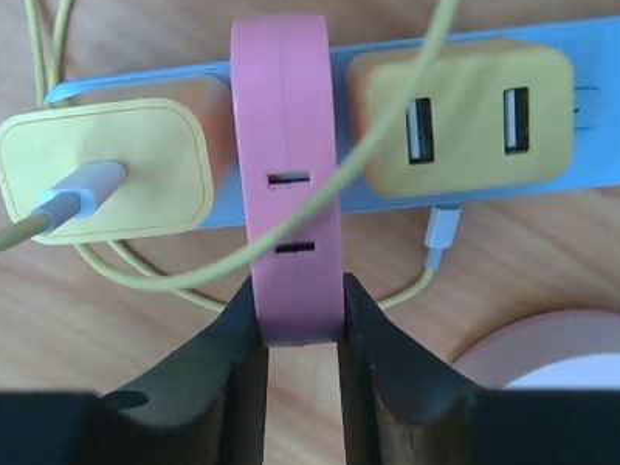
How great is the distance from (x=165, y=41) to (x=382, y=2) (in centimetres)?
6.5

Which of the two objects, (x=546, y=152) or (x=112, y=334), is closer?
(x=546, y=152)

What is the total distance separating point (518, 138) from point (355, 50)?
5.0 cm

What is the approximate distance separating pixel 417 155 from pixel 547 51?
3.4 cm

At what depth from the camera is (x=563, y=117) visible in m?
0.12

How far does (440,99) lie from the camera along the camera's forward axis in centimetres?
12.2

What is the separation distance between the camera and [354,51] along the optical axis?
6.03 inches

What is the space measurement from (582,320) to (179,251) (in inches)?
5.22

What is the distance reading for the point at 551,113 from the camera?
12.3 cm

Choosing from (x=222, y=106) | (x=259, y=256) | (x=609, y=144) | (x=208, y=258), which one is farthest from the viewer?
(x=208, y=258)

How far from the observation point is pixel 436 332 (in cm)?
20.6

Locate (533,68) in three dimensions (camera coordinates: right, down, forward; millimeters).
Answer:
(46, -33, 121)

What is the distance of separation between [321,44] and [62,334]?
0.514 feet

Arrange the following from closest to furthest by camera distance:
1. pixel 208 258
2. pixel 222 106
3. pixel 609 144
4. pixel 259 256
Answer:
pixel 259 256
pixel 222 106
pixel 609 144
pixel 208 258

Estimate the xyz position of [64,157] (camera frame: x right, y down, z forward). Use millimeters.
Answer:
(-47, -15, 115)

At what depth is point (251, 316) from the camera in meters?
0.12

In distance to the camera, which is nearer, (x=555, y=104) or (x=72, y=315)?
(x=555, y=104)

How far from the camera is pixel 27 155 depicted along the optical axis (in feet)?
0.38

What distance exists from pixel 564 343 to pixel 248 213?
0.402 ft

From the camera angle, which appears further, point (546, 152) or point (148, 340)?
point (148, 340)

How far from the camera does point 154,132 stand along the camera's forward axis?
0.11 metres

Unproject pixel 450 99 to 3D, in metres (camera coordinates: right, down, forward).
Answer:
(0.029, -0.027, 0.122)

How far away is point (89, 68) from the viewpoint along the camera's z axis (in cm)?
18.0
